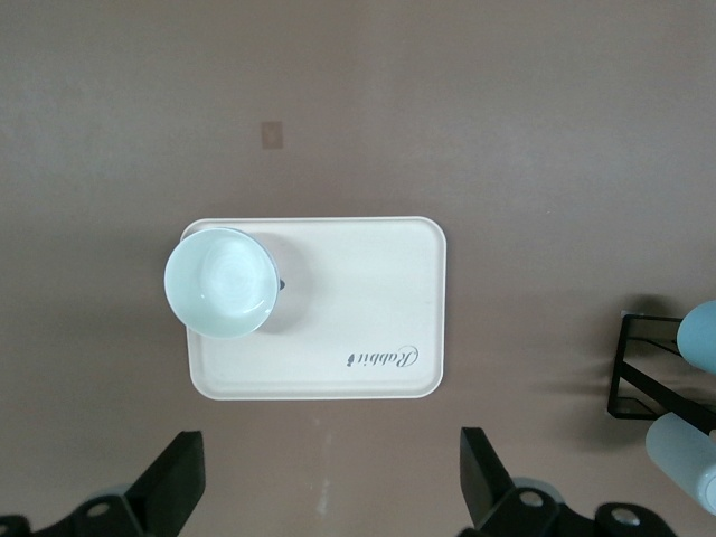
How far is the tray at 336,336 from where the picture was taken?
1) 1119 mm
2) 527 mm
Answer:
2)
From the camera, how far is the spot at 451,352?
1) 316 mm
2) 533 mm
Answer:
2)
depth of the spot at 273,201
1) 254 mm
2) 500 mm
Answer:
2)
